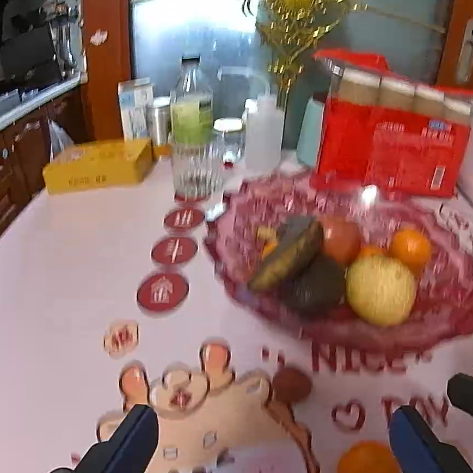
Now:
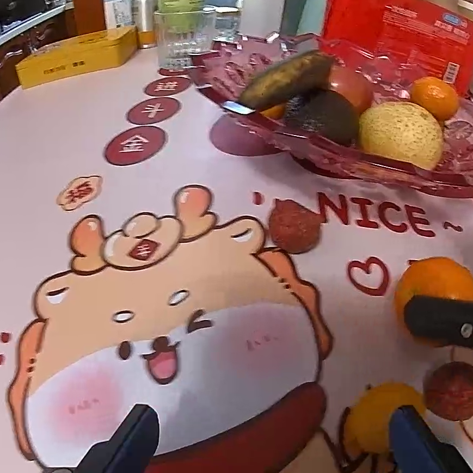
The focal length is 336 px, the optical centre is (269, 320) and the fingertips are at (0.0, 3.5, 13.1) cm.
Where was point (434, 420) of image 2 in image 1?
out of view
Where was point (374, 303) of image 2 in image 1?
[351, 439]
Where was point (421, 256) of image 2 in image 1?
[392, 394]
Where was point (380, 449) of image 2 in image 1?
out of view
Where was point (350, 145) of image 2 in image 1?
[338, 303]
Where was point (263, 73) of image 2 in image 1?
[266, 259]
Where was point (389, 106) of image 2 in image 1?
[370, 265]
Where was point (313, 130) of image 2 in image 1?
[309, 299]
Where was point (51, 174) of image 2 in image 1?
[93, 314]
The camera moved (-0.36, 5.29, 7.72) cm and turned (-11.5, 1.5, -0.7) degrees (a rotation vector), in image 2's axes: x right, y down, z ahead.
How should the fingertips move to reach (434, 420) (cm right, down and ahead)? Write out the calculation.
In image 1: out of view, so can't triangulate
Depth by eye ≈ 15.9 cm
Right of the camera ≈ 8.9 cm
Down from the camera ≈ 5.4 cm
Offset = (right, down, depth) - fingertips = (8.9, 5.4, 15.9) - (0.0, 3.5, 13.1) = (8.9, 1.9, 2.8) cm
Between the fingers? no
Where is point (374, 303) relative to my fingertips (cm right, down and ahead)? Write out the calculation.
In image 1: (351, 439)
Lens distortion: too large to triangulate
Depth by eye ≈ 19.0 cm
Right of the camera ≈ 6.1 cm
Down from the camera ≈ -1.0 cm
Offset = (right, down, depth) - fingertips = (6.1, -1.0, 19.0) - (0.0, 3.5, 13.1) = (6.1, -4.5, 5.9) cm
Between the fingers? no
